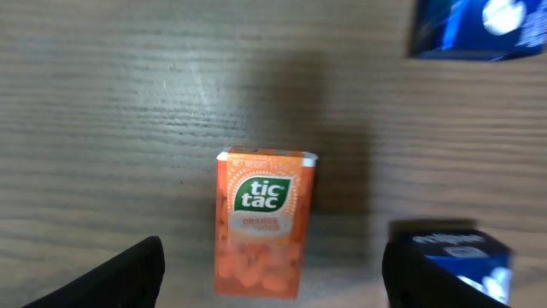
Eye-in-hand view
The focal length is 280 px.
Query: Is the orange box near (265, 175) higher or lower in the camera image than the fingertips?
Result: higher
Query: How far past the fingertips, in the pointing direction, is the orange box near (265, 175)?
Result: 2.1 cm
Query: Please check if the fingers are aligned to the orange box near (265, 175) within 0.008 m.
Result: no
